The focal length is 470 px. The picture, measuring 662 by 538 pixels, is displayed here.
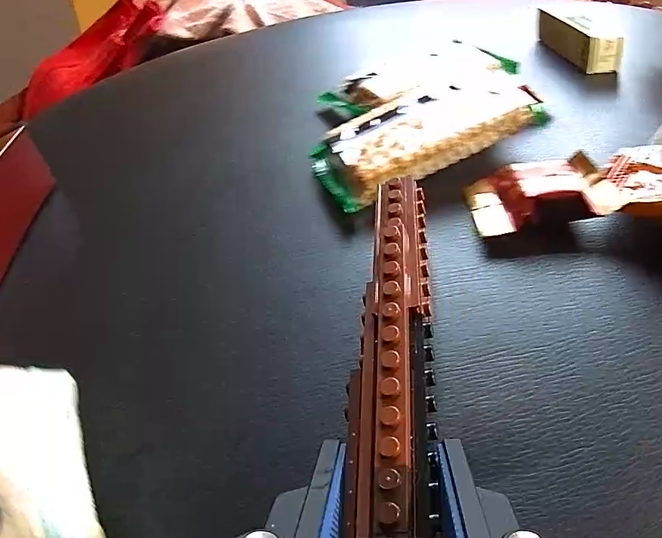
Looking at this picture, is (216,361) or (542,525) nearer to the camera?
(542,525)

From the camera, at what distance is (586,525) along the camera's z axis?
10.2cm

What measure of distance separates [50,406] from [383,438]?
96 mm

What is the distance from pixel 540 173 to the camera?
17.7 cm

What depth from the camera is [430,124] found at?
0.202 m

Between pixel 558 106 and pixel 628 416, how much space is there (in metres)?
0.199

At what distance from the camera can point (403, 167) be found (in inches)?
7.86

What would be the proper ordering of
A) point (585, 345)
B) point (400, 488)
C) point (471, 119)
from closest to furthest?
point (400, 488), point (585, 345), point (471, 119)

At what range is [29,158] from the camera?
275mm

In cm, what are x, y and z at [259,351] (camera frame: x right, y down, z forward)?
(-2.7, 3.0, 16.9)

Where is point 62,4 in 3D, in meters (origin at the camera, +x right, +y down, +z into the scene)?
(-0.641, -0.637, 0.822)

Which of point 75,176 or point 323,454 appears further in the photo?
point 75,176

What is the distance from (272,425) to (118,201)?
191 mm

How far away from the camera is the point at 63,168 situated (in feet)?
1.082

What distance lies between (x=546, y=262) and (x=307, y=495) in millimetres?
130

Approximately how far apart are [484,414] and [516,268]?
6.3cm

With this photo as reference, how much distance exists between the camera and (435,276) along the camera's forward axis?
0.573ft

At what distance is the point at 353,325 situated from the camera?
0.167 meters

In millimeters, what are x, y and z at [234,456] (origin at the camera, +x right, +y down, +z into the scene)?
(-33, 60, 142)

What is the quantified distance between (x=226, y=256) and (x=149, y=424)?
0.083 metres

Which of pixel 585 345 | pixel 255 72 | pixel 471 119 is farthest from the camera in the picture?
pixel 255 72

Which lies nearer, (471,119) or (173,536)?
(173,536)

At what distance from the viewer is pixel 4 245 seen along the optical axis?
248mm
